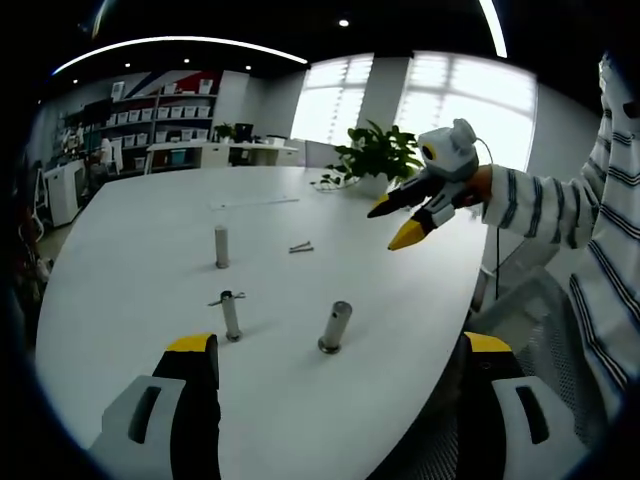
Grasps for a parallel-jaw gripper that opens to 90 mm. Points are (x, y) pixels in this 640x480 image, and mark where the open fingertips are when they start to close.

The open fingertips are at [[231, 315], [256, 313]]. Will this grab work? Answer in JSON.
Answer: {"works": false, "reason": "finger_hits_object"}

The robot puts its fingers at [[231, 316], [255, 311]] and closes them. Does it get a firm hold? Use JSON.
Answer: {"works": false, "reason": "finger_hits_object"}

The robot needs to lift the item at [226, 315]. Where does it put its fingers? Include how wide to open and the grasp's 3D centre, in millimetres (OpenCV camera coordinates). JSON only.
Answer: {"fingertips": [[215, 304], [251, 326]], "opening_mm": 49, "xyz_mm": [-103, 71, 189]}

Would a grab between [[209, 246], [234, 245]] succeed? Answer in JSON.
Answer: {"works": true}

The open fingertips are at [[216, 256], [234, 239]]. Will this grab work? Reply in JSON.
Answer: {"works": true}

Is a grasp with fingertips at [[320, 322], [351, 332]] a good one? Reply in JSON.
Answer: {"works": true}

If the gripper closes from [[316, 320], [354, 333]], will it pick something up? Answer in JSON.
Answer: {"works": true}

